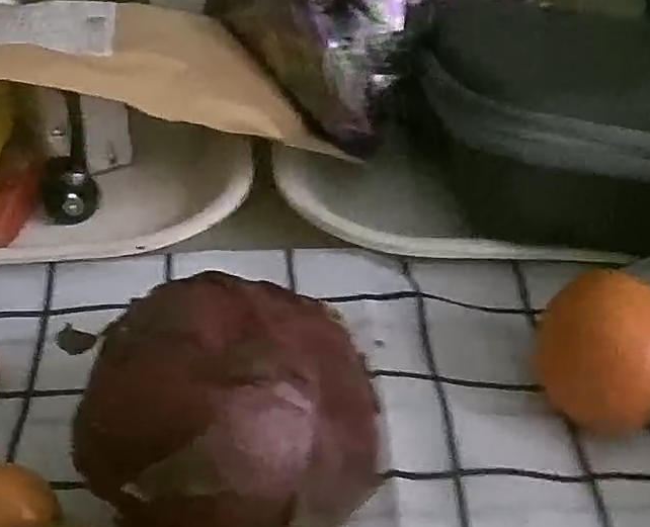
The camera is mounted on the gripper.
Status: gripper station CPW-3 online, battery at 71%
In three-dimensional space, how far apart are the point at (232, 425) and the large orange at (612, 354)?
0.125 metres
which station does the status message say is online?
CPW-3
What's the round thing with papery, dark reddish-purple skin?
a red onion
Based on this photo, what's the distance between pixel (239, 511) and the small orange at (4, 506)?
0.072 metres
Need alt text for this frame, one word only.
Produce
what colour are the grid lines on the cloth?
black
